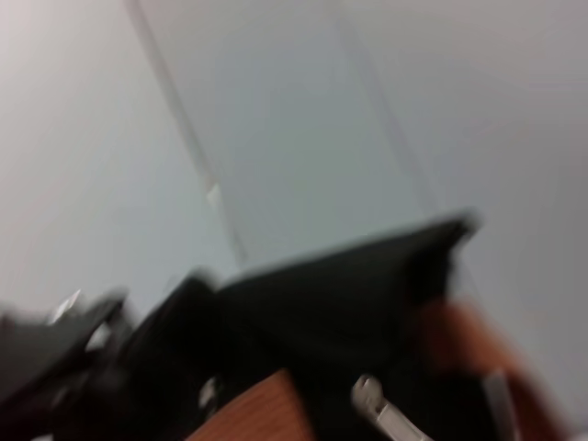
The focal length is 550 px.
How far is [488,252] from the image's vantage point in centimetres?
57.3

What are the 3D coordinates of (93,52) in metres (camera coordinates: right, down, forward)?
(-0.325, -0.266, 0.882)

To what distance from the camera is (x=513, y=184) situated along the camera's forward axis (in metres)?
0.533

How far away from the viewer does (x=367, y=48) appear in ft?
2.009

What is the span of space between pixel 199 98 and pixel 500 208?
513 millimetres

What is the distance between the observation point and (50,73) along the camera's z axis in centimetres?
83.9

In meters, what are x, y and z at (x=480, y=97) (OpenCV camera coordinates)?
(0.171, -0.118, 0.533)

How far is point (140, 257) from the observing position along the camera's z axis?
0.839 meters

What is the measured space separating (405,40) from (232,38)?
0.289 meters

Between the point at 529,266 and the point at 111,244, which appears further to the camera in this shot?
the point at 111,244

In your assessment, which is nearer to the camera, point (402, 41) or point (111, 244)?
point (402, 41)

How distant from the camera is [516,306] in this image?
0.569 meters

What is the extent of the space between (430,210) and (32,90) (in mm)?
599

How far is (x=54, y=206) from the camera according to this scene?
2.599ft

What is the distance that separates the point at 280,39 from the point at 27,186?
0.405m

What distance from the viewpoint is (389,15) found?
0.579 m
